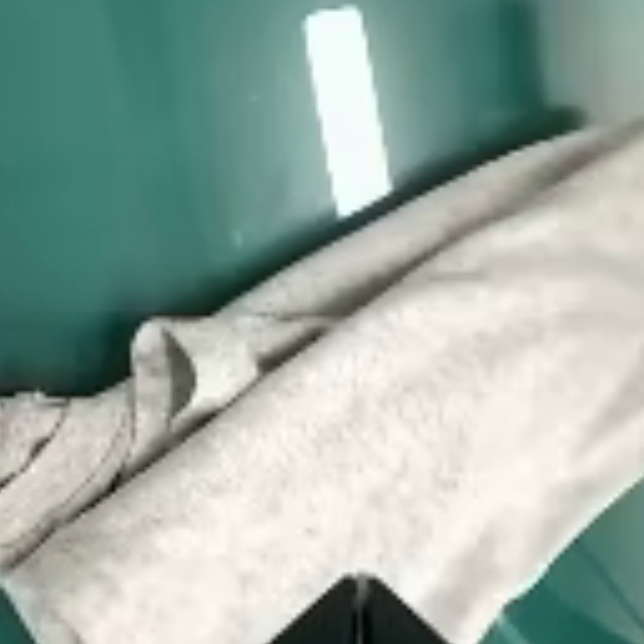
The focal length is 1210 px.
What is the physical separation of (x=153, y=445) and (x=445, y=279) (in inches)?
4.24

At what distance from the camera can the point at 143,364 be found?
0.338 m

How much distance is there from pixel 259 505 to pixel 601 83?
0.235 m

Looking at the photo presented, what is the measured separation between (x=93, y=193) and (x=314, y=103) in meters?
0.084

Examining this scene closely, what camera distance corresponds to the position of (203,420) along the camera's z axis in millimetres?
346

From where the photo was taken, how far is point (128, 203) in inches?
13.91

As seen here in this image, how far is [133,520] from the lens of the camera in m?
0.325

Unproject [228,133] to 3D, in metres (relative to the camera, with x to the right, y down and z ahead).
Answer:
(-0.028, -0.057, 0.373)

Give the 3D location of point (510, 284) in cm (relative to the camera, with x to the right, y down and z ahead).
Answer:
(6.1, -1.2, 39.3)

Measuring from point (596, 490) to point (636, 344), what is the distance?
0.055m

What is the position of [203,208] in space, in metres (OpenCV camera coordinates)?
(-0.036, -0.034, 0.369)

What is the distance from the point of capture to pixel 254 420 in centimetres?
34.5

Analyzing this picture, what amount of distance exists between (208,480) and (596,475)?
159 mm

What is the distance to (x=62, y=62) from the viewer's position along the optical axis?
13.27 inches

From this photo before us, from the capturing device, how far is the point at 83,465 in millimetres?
330

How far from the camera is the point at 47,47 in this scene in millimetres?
334

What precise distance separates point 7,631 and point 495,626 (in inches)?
8.10

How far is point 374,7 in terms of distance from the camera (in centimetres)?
40.3
